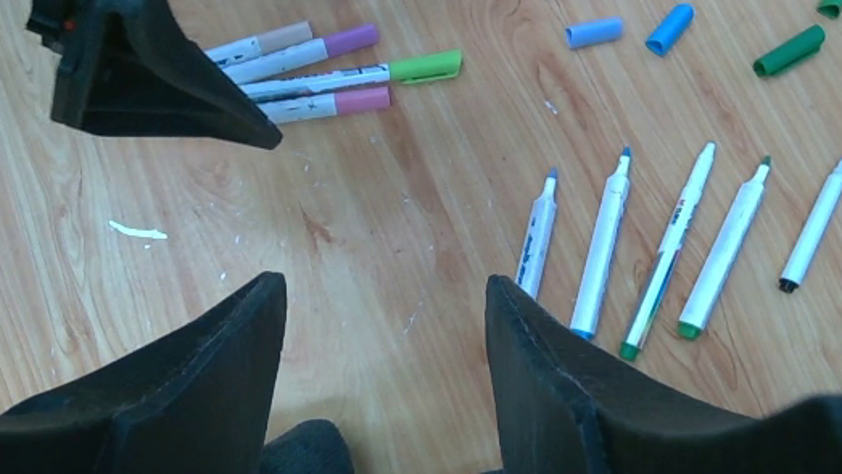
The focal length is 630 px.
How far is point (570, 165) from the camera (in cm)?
35.2
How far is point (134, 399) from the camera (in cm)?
7.6
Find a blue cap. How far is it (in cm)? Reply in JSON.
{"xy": [667, 34], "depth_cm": 35.4}
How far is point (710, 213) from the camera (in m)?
0.346
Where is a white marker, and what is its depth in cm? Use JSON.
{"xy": [792, 276], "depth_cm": 33.1}
